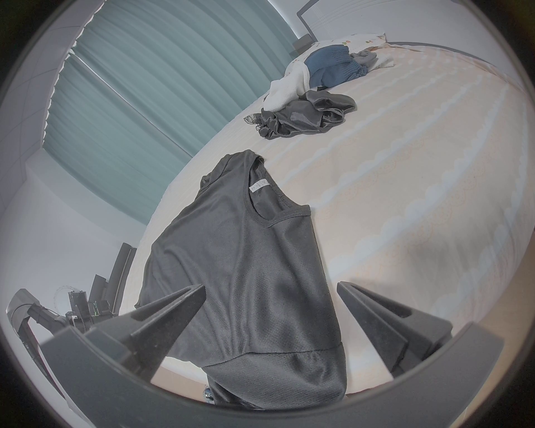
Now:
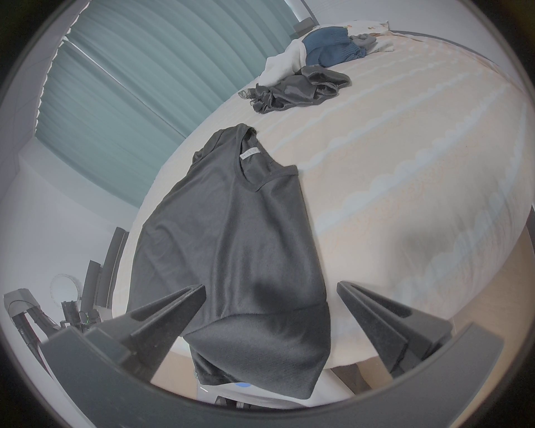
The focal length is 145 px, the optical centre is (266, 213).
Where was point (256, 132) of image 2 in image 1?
[263, 160]
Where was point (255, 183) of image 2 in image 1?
[267, 218]
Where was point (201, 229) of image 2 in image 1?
[213, 261]
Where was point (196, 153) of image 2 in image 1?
[203, 177]
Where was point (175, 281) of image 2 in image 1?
hidden
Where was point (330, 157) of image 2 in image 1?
[341, 195]
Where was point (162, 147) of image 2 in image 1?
[169, 165]
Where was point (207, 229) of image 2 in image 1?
[220, 263]
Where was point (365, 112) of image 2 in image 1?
[374, 142]
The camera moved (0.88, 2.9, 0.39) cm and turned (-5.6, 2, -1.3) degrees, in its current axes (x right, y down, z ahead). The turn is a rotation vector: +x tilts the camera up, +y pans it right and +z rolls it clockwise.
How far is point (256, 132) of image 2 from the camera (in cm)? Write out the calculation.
Match in image 1: (263, 160)
Lens distortion: too large to triangulate
Depth by eye ≈ 28.0 cm
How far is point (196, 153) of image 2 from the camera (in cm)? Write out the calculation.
Match in image 1: (203, 177)
Lens distortion: too large to triangulate
Depth by eye ≈ 42.2 cm
